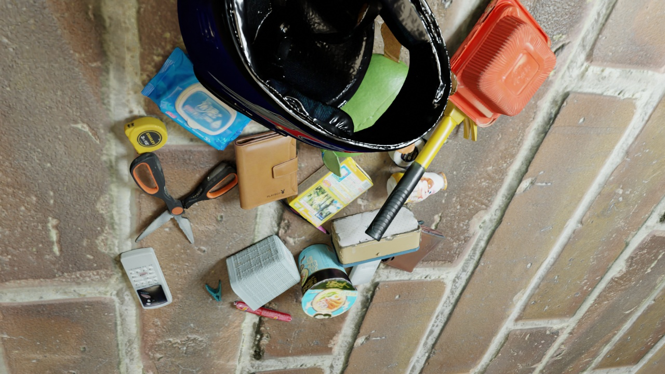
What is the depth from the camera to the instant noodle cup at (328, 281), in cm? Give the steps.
Edges: (325, 244), (325, 318)
True size across the view ≈ 14.7 cm
Apparent size = 318 − 244 = 74 px
Focal length ≈ 480 px
Distance from the camera = focal length × true size ÷ apparent size = 480 × 14.7 ÷ 74 = 95.4 cm
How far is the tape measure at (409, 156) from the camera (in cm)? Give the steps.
Edges: (389, 156), (426, 140)
True size across the view ≈ 7.4 cm
Apparent size = √((426 − 389)² + (156 − 140)²) = 40 px
Distance from the camera = focal length × true size ÷ apparent size = 480 × 7.4 ÷ 40 = 88.8 cm
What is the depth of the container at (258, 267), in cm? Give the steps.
Edges: (231, 288), (293, 256)
True size across the view ≈ 13.4 cm
Apparent size = √((293 − 231)² + (288 − 256)²) = 70 px
Distance from the camera = focal length × true size ÷ apparent size = 480 × 13.4 ÷ 70 = 91.9 cm
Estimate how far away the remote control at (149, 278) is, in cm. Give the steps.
Edges: (135, 249), (158, 307)
True size across the view ≈ 12.0 cm
Apparent size = √((158 − 135)² + (307 − 249)²) = 62 px
Distance from the camera = focal length × true size ÷ apparent size = 480 × 12.0 ÷ 62 = 92.9 cm
